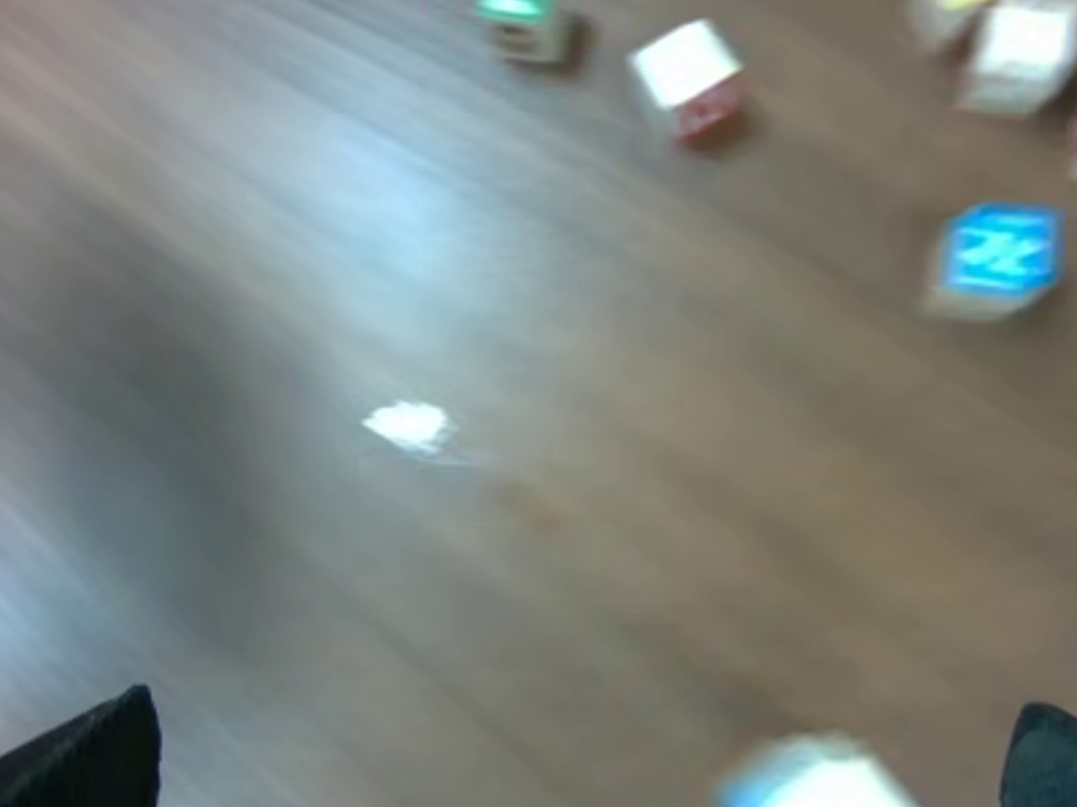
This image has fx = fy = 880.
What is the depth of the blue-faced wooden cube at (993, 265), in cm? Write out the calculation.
True span ≈ 4.5 cm
Endpoints: (993, 206), (993, 319)
Apparent span = 319 − 206 = 113 px
Distance = focal length × true span / apparent span = 880 × 4.5 / 113 = 35.0 cm
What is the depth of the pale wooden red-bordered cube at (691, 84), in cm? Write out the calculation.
True span ≈ 4.4 cm
Endpoints: (661, 38), (719, 126)
Apparent span = √((719 − 661)² + (126 − 38)²) = 105 px
Distance = focal length × true span / apparent span = 880 × 4.4 / 105 = 36.9 cm
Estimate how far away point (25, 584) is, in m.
0.401
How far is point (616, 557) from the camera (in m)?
0.357
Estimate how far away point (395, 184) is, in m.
0.408
